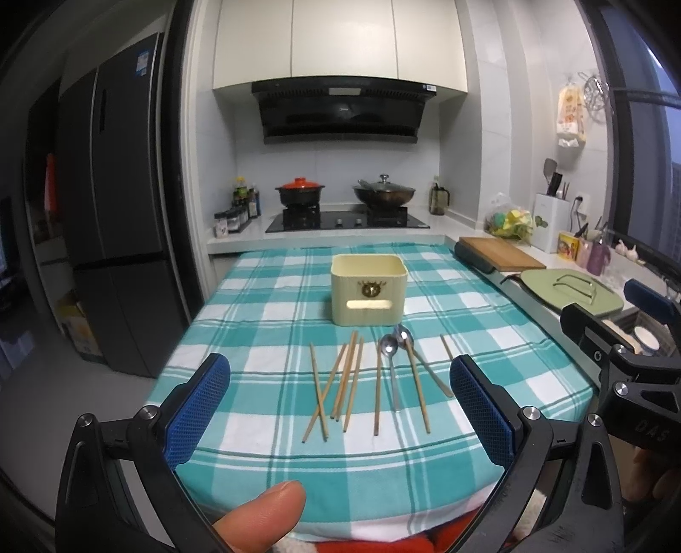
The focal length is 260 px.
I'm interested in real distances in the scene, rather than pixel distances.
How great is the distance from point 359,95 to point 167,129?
0.93 m

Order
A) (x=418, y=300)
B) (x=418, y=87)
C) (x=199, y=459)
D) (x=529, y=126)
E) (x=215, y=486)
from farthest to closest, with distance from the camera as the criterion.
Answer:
(x=418, y=87)
(x=529, y=126)
(x=418, y=300)
(x=199, y=459)
(x=215, y=486)

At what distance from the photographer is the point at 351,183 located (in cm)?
150.5

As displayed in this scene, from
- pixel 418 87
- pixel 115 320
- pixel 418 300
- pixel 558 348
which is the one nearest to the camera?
pixel 558 348

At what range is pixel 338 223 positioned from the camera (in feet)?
3.84

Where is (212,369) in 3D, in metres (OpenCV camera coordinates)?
(-0.050, 0.035, 0.091)

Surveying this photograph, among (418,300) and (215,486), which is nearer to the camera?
(215,486)

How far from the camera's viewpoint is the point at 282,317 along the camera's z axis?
2.009 ft

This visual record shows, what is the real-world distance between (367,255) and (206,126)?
94.1 cm

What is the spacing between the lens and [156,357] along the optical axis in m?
1.17

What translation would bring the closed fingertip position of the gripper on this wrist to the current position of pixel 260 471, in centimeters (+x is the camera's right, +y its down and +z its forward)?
(-10.0, 20.8, 13.2)

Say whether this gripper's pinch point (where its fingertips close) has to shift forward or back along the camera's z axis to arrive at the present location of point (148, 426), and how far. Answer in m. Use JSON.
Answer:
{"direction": "back", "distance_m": 0.075}

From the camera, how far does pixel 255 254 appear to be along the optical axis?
101.4 centimetres

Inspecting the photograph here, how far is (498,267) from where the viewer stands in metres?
0.69

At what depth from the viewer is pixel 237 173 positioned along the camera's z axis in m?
1.41

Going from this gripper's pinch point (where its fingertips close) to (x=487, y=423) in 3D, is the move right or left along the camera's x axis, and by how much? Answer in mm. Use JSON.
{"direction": "right", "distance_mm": 53}

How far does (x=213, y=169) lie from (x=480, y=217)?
1300 mm

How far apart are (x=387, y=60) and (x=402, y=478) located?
144.1cm

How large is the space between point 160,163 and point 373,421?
3.599 ft

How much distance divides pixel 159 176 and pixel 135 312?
703mm

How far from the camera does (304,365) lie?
465 mm

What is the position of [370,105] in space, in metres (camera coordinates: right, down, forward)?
(0.167, -0.925, 1.151)

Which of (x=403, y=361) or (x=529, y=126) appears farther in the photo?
(x=529, y=126)

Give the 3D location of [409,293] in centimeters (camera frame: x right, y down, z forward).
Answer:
(19.7, 3.3, 71.1)

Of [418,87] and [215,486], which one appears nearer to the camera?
[215,486]

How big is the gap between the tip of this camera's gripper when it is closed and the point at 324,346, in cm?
39.6

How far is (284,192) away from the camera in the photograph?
3.943 ft
